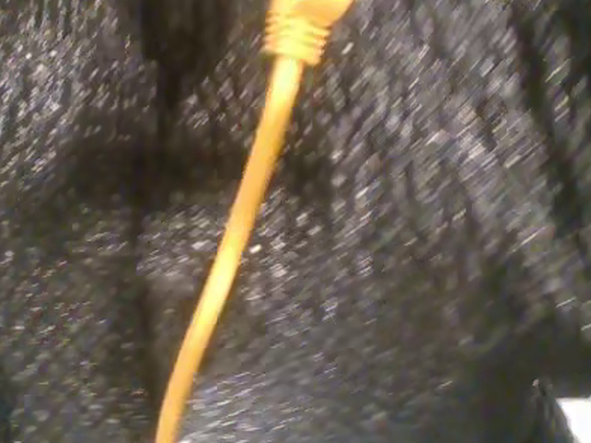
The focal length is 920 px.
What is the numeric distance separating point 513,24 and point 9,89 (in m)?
0.260

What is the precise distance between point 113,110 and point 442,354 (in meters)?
0.201

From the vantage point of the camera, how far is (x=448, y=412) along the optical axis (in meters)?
0.460

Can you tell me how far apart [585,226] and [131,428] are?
0.827 ft

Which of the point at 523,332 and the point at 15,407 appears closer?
the point at 15,407

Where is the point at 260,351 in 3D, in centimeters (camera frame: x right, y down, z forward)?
(-1.7, 6.2, 44.3)

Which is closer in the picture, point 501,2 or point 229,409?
point 229,409

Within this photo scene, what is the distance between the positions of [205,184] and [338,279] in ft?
0.264

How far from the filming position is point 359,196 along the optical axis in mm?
461

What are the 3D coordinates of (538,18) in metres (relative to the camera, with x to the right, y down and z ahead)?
(0.130, -0.108, 0.491)

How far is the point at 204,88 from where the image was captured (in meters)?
0.450

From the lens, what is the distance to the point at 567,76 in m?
0.492

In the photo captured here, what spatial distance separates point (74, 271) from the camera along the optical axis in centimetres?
42.8

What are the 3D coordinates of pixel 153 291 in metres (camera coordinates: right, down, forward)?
(-0.067, 0.033, 0.434)

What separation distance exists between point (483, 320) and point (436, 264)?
3.7 centimetres

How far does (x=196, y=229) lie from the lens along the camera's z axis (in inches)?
17.40

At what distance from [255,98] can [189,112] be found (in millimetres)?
34

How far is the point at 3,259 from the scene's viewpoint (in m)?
0.422

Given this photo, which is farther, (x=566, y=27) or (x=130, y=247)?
(x=566, y=27)

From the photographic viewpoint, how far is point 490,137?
47.8 cm

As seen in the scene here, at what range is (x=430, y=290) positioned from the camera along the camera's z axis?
46.5 centimetres
